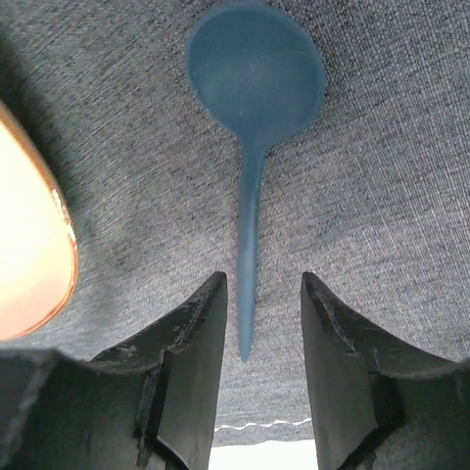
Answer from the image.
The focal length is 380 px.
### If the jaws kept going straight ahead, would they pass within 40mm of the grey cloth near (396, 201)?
no

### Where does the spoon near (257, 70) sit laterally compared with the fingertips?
left 1mm

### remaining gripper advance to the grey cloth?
14mm

